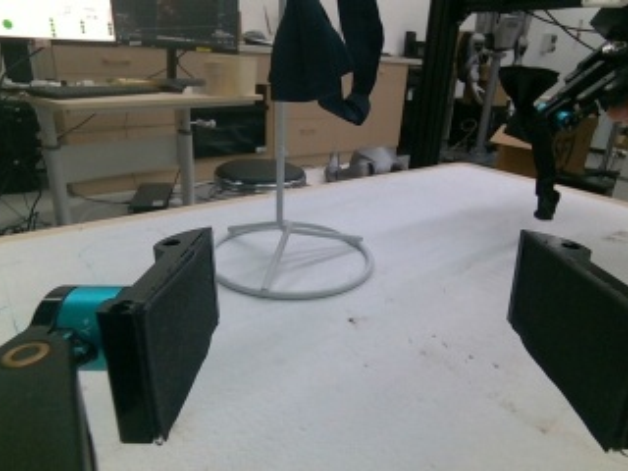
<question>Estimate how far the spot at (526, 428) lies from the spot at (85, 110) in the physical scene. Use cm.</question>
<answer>138.7 centimeters</answer>
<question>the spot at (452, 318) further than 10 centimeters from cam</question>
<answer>yes</answer>
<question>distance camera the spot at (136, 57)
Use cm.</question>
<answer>232.4 centimeters</answer>
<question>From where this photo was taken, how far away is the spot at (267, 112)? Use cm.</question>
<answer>302.2 centimeters</answer>
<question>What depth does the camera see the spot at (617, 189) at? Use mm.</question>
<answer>1818 millimeters</answer>
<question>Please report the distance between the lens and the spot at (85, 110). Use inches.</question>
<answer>49.5 inches</answer>
